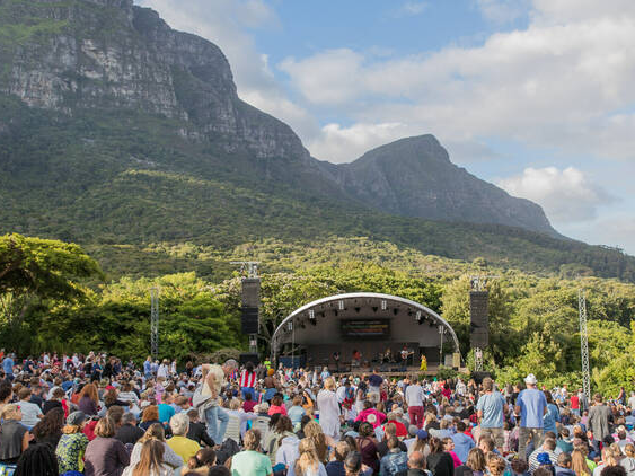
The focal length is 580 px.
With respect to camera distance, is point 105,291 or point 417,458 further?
point 105,291

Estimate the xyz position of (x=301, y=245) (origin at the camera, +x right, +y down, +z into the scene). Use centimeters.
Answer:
(-166, 78, 6156)

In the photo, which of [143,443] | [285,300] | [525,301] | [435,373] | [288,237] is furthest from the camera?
[288,237]

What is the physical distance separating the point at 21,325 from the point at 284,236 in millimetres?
38596

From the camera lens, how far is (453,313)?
103ft

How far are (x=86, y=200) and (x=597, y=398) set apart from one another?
6131cm

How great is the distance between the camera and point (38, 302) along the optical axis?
90.6 feet

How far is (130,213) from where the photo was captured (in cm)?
5968

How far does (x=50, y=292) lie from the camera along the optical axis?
24668 millimetres

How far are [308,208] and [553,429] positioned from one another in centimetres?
7142

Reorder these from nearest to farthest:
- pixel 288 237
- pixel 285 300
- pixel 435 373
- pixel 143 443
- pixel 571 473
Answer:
pixel 143 443, pixel 571 473, pixel 435 373, pixel 285 300, pixel 288 237

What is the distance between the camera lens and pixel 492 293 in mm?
31099

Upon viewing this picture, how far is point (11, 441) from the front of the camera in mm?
4538

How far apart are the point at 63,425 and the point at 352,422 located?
183 inches

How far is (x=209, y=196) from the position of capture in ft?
228

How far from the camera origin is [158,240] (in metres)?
55.1

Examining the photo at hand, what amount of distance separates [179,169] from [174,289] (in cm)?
5173

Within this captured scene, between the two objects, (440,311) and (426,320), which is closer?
(426,320)

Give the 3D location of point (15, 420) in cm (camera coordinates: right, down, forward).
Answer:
(-245, 148, 475)

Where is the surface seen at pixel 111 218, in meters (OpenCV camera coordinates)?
(-20.76, -1.98, 58.80)

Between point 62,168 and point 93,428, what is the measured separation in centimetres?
7142

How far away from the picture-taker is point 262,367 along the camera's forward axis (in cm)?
1417

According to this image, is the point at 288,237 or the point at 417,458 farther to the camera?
the point at 288,237
